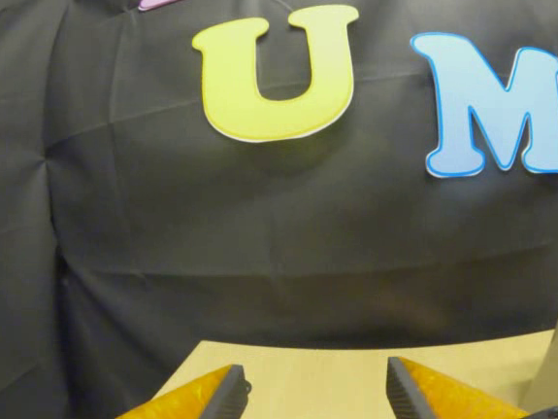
<question>Next: the black cloth wall near <281, 244> or the point at <298, 394>, which is closer to the camera?</question>
<answer>the point at <298, 394></answer>
<question>What's the depth of the point at <314, 15> in this frame?</question>
<answer>53.7 centimetres</answer>
<question>Checking: how far is the point at <272, 299> from my camera right now?</question>
<answer>63.7 centimetres</answer>
<question>Depth reading at the point at <556, 270>?</question>
<answer>50.8 centimetres</answer>
<question>Say whether the point at <118, 322> is located less than 100 centimetres from the camera that shot this. Answer yes or no.</question>
<answer>yes</answer>
<question>does the camera sit more than 45 centimetres from the point at <114, 173>
Answer yes or no.</question>
<answer>yes</answer>
